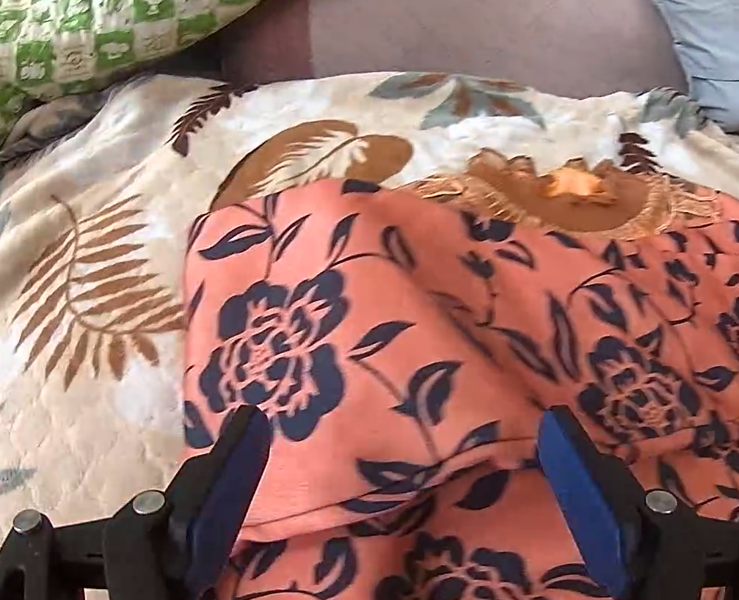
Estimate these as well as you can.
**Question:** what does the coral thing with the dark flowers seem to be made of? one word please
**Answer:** fabric

**Question:** How far back is the surface at (276, 60) relative to the surface at (519, 479), as seen by the camera in metres? Return JSON.
**Answer:** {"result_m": 0.246}

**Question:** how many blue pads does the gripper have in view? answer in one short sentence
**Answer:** there are two blue pads.

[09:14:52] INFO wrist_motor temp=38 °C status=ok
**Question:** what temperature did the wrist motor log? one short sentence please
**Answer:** the wrist motor logged 38 °c.

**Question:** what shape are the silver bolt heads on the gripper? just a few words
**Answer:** round, like small discs

